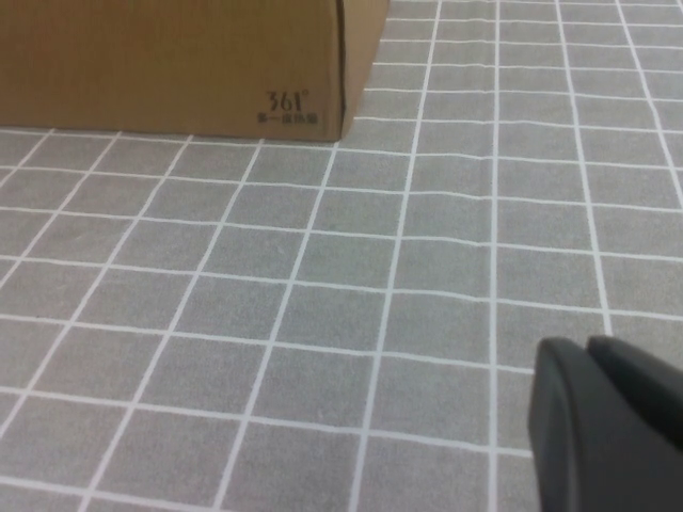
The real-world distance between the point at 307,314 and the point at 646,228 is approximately 179 mm.
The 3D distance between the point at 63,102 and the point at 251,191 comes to 150 mm.
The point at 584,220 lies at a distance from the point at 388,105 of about 160 mm.
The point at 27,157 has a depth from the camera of 411 mm.
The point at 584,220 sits 337 mm from the camera.
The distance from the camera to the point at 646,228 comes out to 329 mm.
